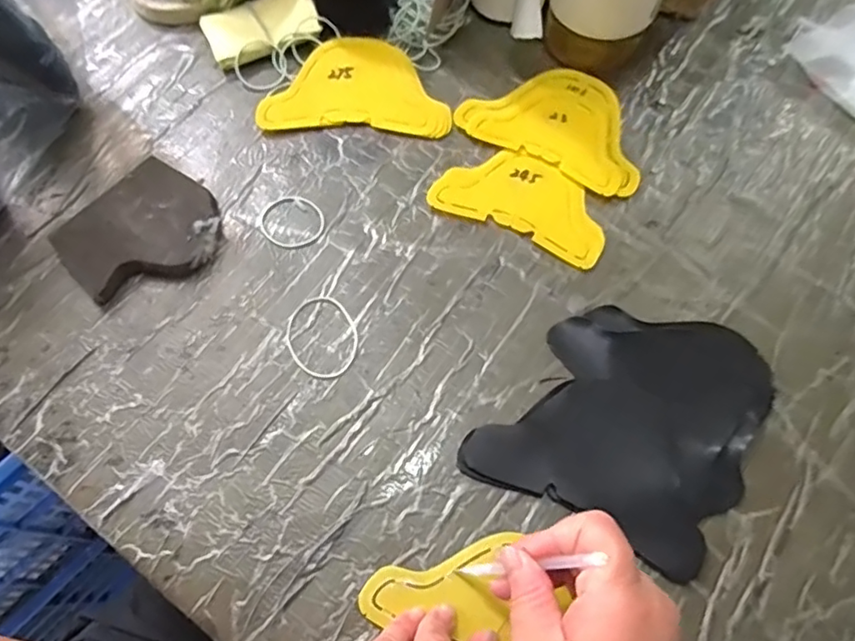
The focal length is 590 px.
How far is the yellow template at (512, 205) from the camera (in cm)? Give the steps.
Edges: (433, 183), (602, 254)
True size ~ 13.6 cm
Size in pixels = sqrt((602 - 433)**2 + (254 - 183)**2) = 183 px
Depth = focal length * true size / size in pixels = 590 * 13.6 / 183 = 43.8 cm
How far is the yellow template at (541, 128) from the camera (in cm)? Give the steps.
Edges: (459, 105), (638, 186)
True size ~ 15.4 cm
Size in pixels = sqrt((638 - 459)**2 + (186 - 105)**2) = 196 px
Depth = focal length * true size / size in pixels = 590 * 15.4 / 196 = 46.4 cm
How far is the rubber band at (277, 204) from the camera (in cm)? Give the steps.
Edges: (256, 222), (325, 222)
True size ~ 5.1 cm
Size in pixels = 325 - 256 = 69 px
Depth = focal length * true size / size in pixels = 590 * 5.1 / 69 = 43.6 cm
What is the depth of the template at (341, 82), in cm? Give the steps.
Edges: (257, 105), (451, 113)
True size ~ 15.8 cm
Size in pixels = sqrt((451 - 257)**2 + (113 - 105)**2) = 194 px
Depth = focal length * true size / size in pixels = 590 * 15.8 / 194 = 48.1 cm
